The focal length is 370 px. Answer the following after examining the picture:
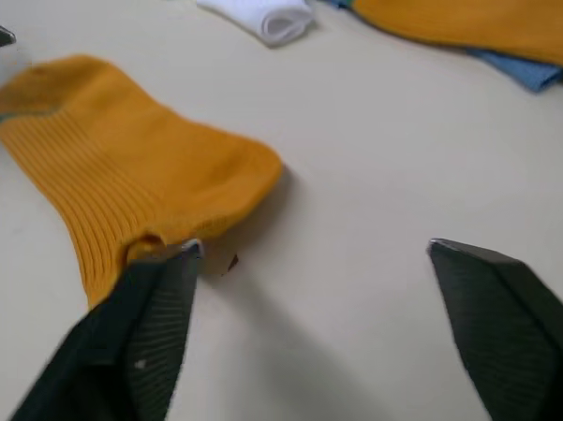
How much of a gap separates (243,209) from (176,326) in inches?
2.66

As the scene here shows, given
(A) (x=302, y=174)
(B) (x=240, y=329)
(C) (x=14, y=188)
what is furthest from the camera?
(C) (x=14, y=188)

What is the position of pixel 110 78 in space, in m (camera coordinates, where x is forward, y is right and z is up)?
(0.226, -0.106, 0.082)

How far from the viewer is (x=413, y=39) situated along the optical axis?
196 millimetres

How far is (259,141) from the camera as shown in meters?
0.163

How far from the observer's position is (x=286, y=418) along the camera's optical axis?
0.103m

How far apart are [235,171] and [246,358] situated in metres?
0.076

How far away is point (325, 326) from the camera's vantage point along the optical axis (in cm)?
11.8

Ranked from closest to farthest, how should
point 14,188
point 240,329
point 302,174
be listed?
point 240,329
point 302,174
point 14,188

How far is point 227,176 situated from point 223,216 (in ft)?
0.088

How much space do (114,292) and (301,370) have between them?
6.7cm

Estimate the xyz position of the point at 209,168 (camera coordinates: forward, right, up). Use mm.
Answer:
(161, -32, 18)

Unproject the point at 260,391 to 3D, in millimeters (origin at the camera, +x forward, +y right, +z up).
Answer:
(109, -6, -54)

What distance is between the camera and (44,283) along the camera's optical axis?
0.153 metres

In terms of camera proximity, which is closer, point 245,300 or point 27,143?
point 245,300

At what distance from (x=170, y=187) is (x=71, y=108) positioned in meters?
0.108

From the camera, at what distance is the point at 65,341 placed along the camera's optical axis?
0.062m

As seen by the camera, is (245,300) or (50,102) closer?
(245,300)

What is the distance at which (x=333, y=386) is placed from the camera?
0.350 feet

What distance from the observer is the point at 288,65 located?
0.207 meters

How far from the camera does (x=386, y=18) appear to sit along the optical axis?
0.200 meters

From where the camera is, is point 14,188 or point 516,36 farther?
point 14,188

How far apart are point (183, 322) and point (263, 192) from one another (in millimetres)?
73
